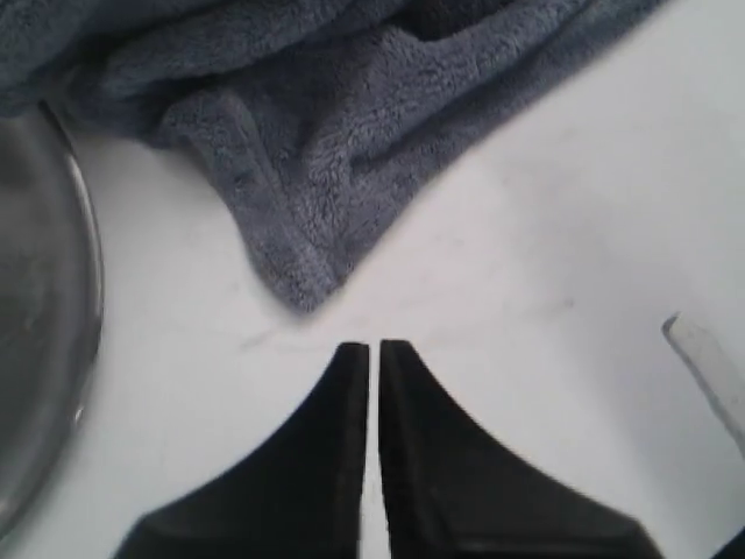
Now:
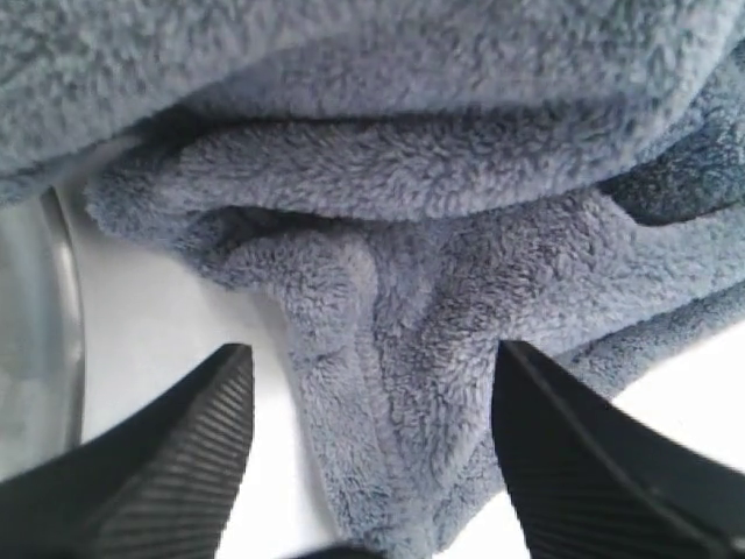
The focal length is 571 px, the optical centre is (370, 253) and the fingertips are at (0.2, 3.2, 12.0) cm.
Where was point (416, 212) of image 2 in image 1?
[246, 56]
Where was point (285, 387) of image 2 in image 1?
[224, 207]
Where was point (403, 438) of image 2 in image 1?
[296, 214]
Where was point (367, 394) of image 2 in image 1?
[274, 198]
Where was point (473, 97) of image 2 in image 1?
out of view
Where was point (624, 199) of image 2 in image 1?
[421, 31]
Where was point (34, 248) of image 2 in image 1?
[49, 159]
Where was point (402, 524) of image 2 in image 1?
[306, 263]
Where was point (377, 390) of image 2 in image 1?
[281, 194]
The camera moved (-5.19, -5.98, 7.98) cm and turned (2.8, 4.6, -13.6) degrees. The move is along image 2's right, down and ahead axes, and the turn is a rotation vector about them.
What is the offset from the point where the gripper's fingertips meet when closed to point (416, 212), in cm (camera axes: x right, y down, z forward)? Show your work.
Match in image 1: (246, 56)
Lens distortion: small
Corrected for the turn = (246, 56) rotated by (-2.8, -4.6, 13.6) degrees = (247, 55)
Disparity in x = 247 - 416 = -169 px
Pixels from centre = 247 - 370 = -123 px
Depth = (focal length * move right - pixels from centre * move ahead) / disparity = (571 * (-5.19) - (-123) * 7.98) / (-169) = (-2963.49 - (-981.54)) / (-169) = -1981.95 / (-169) = 11.7 cm
Right of the camera = (x - centre x) * depth / focal length = (416 - 370) * 11.7 / 571 = 0.9 cm
Down from the camera = (y - centre y) * depth / focal length = (212 - 253) * 11.7 / 571 = -0.8 cm
From the fingertips = (right, down, depth) - fingertips = (0.9, -0.8, 11.7) - (0.2, 3.2, 12.0) = (0.7, -4.0, -0.3) cm
Would the fingertips close on that exact spot? no
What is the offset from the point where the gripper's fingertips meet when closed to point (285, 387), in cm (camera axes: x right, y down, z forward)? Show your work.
Match in image 1: (224, 207)
Lens distortion: small
Corrected for the turn = (224, 207) rotated by (-2.8, -4.6, 13.6) degrees = (187, 195)
Disparity in y = 195 - 387 = -192 px
Pixels from centre = 195 - 253 = -58 px
Depth = (focal length * move down - pixels from centre * move ahead) / disparity = (571 * (-5.98) - (-58) * 7.98) / (-192) = (-3414.58 - (-462.84)) / (-192) = -2951.74 / (-192) = 15.4 cm
Right of the camera = (x - centre x) * depth / focal length = (285 - 370) * 15.4 / 571 = -2.3 cm
Down from the camera = (y - centre y) * depth / focal length = (387 - 253) * 15.4 / 571 = 3.6 cm
From the fingertips = (right, down, depth) - fingertips = (-2.3, 3.6, 15.4) - (0.2, 3.2, 12.0) = (-2.5, 0.4, 3.4) cm
Would the fingertips close on that exact spot? no
